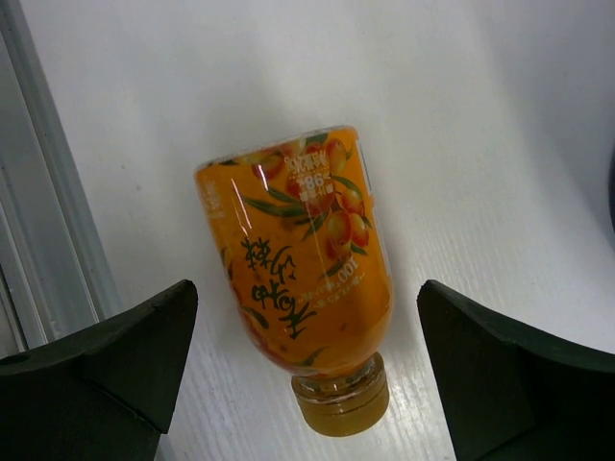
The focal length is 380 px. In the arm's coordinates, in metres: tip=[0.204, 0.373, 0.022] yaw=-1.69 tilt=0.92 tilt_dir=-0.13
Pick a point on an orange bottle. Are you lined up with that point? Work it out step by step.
Orange bottle: at (298, 278)
Where the gripper would land if it went straight down: (307, 290)
Offset right in the picture ≈ -0.003 m
Offset up in the picture ≈ 0.006 m
Picture right, in the arm's axes = (cos(yaw), sin(yaw)) = (cos(-1.69), sin(-1.69)) = (-0.119, -0.993)
Picture up, in the arm's axes = (-sin(yaw), cos(yaw)) = (0.993, -0.119)
Move = offset right × picture right + offset up × picture up = -0.003 × (-0.119, -0.993) + 0.006 × (0.993, -0.119) = (0.006, 0.002) m
Goal = tip + move = (0.204, 0.373) + (0.006, 0.002) = (0.210, 0.375) m
Length of the move = √(0.006² + 0.002²) = 0.006 m
Lined up (within 0.02 m)? 0.006 < 0.02, so yes
